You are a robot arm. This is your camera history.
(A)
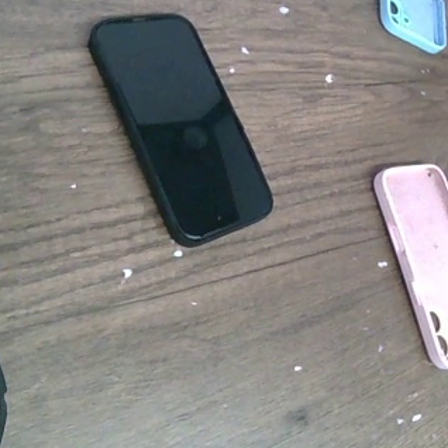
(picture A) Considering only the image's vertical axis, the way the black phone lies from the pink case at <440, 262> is up.
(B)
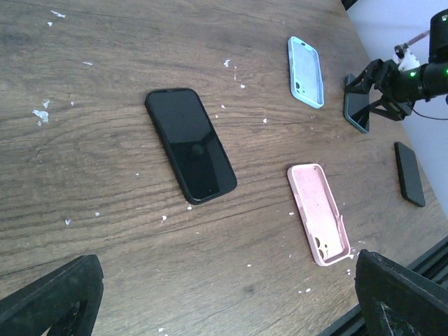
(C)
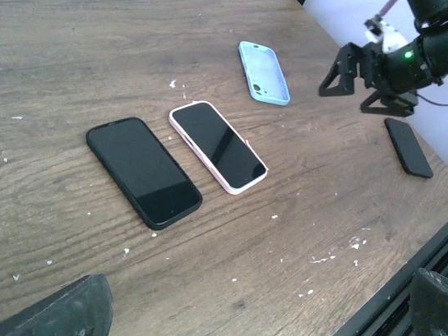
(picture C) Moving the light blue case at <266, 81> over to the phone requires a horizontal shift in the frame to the left.
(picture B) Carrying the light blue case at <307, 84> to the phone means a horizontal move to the left in the frame.
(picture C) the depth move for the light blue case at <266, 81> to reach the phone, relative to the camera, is closer
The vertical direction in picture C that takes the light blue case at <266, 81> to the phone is down.
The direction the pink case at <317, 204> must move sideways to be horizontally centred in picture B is left.
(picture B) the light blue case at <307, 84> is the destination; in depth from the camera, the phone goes farther
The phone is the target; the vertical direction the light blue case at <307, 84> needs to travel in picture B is down.
